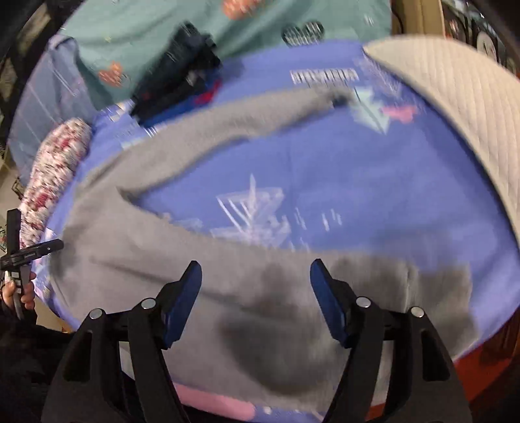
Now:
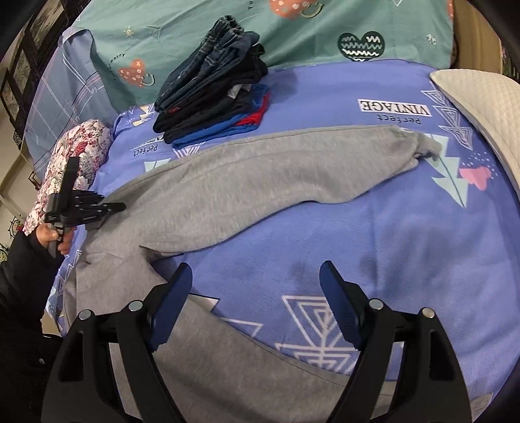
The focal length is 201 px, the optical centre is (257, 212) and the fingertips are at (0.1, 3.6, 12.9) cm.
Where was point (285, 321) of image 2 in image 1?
[218, 214]
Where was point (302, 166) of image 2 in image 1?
[235, 116]
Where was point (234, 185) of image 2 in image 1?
[187, 138]
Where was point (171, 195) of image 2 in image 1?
[142, 155]
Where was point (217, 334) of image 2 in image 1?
[167, 235]
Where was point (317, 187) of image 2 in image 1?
[246, 128]
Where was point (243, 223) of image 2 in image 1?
[193, 160]
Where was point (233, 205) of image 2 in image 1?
[186, 150]
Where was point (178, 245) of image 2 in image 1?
[146, 184]
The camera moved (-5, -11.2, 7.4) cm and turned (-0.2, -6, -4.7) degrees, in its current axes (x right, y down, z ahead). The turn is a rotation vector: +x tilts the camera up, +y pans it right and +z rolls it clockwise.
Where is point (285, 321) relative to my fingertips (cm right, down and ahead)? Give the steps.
In image 1: (218, 214)
Lens distortion: too large to triangulate
Depth by eye ~ 18.4 cm
Right of the camera ~ 2.9 cm
Down from the camera ~ 11.3 cm
Offset = (right, down, depth) - fingertips = (2.9, 11.3, 18.4) - (0.1, 3.6, 12.9) = (2.8, 7.7, 5.5) cm
If I closed now, would that point be between the fingertips? no
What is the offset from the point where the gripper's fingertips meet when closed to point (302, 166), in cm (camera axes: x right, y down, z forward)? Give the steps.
In image 1: (235, 116)
Lens distortion: too large to triangulate
Depth by eye ~ 25.3 cm
Right of the camera ~ 5.9 cm
Down from the camera ~ -6.1 cm
Offset = (right, down, depth) - fingertips = (5.9, -6.1, 25.3) - (0.1, 3.6, 12.9) = (5.8, -9.7, 12.4) cm
If I closed now, would that point be between the fingertips? no
